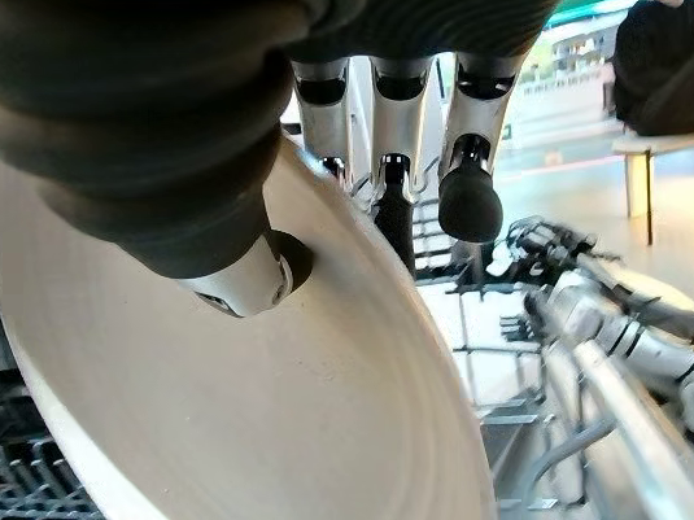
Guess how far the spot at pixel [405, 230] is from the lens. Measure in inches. 5.9
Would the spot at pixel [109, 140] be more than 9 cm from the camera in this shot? no
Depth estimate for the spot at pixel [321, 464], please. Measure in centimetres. 14.5
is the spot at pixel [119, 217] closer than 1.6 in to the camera no
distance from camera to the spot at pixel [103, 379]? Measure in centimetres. 17.9
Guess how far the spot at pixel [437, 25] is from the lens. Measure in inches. 3.1
